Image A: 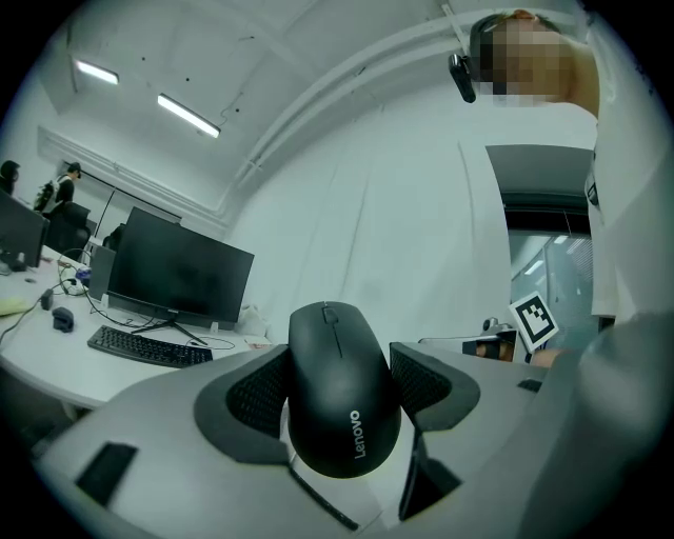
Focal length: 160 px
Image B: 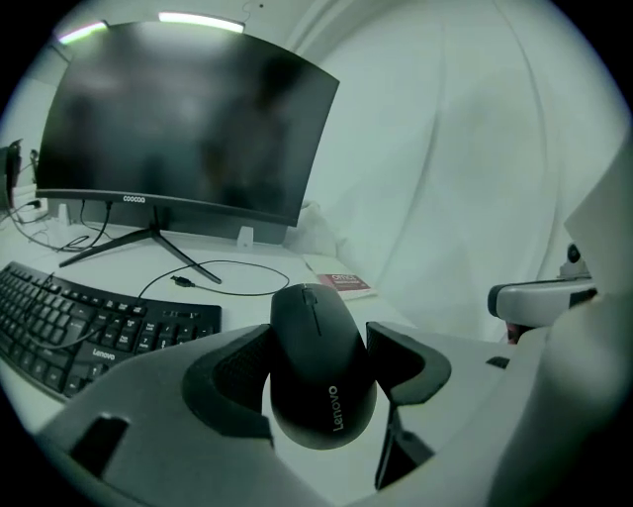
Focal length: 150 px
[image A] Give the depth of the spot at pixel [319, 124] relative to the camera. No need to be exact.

~63 in

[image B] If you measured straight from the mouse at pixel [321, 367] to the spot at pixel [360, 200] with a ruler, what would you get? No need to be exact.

~20 in

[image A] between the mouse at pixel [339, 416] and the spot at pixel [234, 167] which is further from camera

the spot at pixel [234, 167]

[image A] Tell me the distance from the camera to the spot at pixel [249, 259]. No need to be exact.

~29 in

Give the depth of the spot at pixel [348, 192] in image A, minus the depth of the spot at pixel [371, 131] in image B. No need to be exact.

16 in

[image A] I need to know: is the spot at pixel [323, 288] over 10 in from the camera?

yes

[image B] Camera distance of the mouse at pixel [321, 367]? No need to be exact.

~3 in

